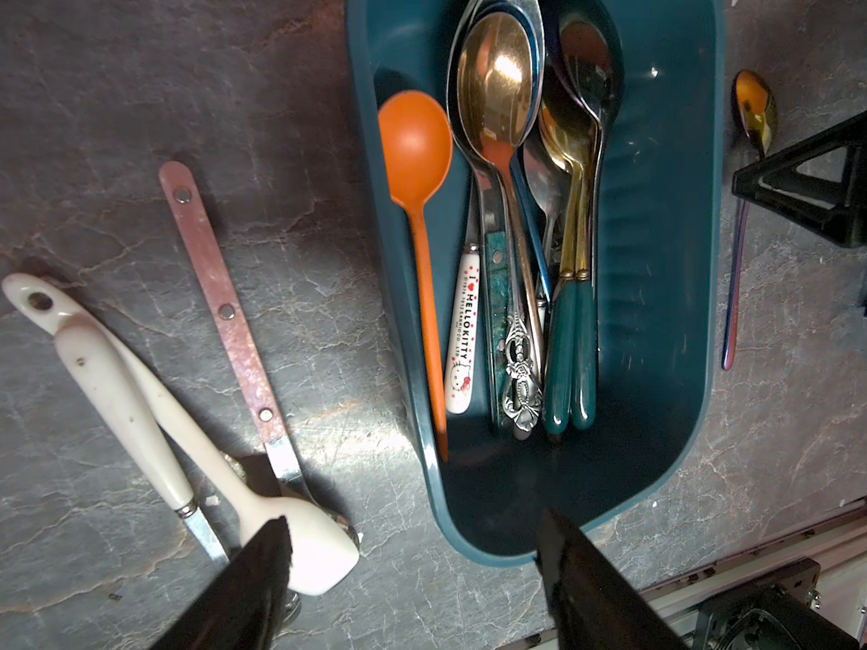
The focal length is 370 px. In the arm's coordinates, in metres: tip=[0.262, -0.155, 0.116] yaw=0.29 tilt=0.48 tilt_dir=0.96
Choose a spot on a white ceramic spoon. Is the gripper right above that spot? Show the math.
White ceramic spoon: at (324, 548)
Spot straight below the gripper: (340, 394)
Error right in the image ≈ -0.014 m
Error up in the image ≈ -0.062 m
Image right, in the arm's axes = (cos(yaw), sin(yaw)) = (cos(0.29), sin(0.29)) = (0.958, 0.286)
Image up, in the arm's axes = (-sin(yaw), cos(yaw)) = (-0.286, 0.958)
Move = error right × image right + error up × image up = -0.014 × (0.958, 0.286) + (-0.062) × (-0.286, 0.958) = (0.004, -0.063) m
New position = tip + move = (0.262, -0.155) + (0.004, -0.063) = (0.266, -0.218) m
Length of the move = √(0.004² + (-0.063)²) = 0.063 m
Lined up (within 0.02 m)? 0.063 ≥ 0.02, so no
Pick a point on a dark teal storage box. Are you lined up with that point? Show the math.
Dark teal storage box: at (503, 477)
Spot straight below the gripper: (340, 394)
Error right in the image ≈ 0.084 m
Error up in the image ≈ -0.049 m
Image right, in the arm's axes = (cos(yaw), sin(yaw)) = (cos(0.29), sin(0.29)) = (0.958, 0.286)
Image up, in the arm's axes = (-sin(yaw), cos(yaw)) = (-0.286, 0.958)
Move = error right × image right + error up × image up = 0.084 × (0.958, 0.286) + (-0.049) × (-0.286, 0.958) = (0.094, -0.023) m
New position = tip + move = (0.262, -0.155) + (0.094, -0.023) = (0.356, -0.178) m
Length of the move = √(0.094² + (-0.023)²) = 0.097 m
Lined up (within 0.02 m)? 0.097 ≥ 0.02, so no
